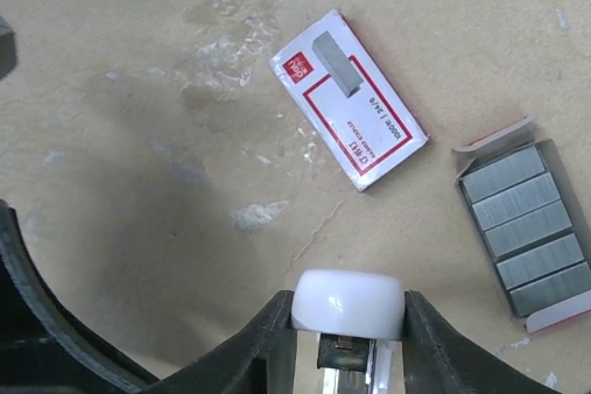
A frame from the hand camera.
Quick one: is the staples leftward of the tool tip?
no
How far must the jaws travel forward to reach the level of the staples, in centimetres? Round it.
6 cm
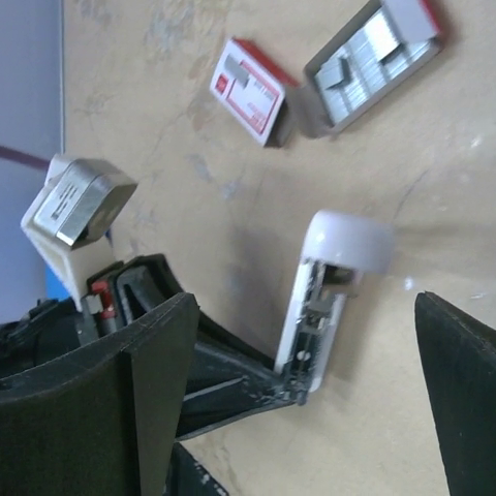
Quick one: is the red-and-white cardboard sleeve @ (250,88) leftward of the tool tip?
yes
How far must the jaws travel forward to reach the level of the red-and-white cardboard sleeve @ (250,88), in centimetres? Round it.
17 cm
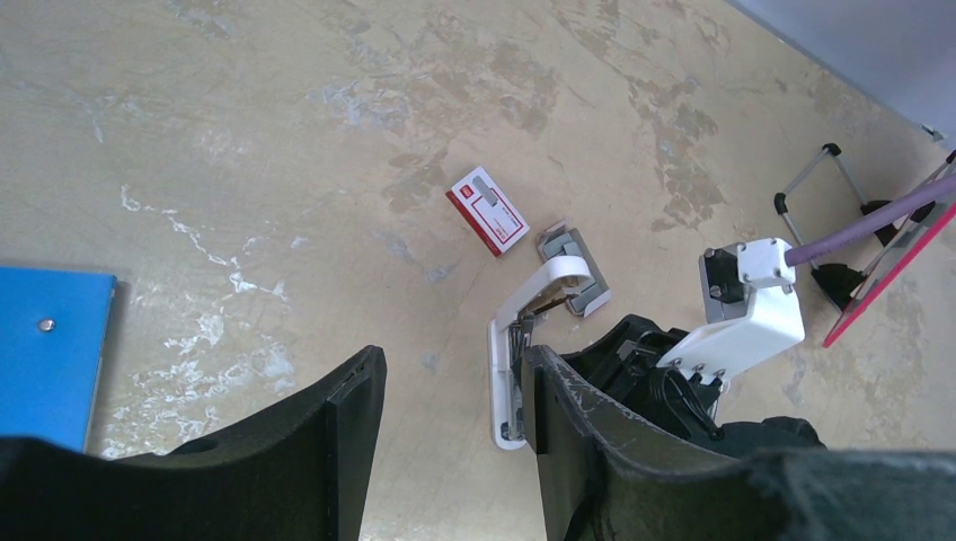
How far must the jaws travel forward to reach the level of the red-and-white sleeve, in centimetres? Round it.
23 cm
